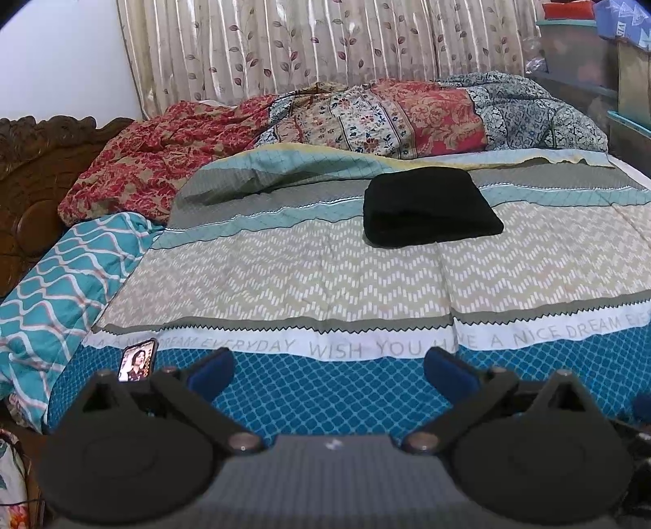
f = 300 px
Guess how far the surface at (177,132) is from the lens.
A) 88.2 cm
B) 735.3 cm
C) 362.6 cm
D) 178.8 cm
A
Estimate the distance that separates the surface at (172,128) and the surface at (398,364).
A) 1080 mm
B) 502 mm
A
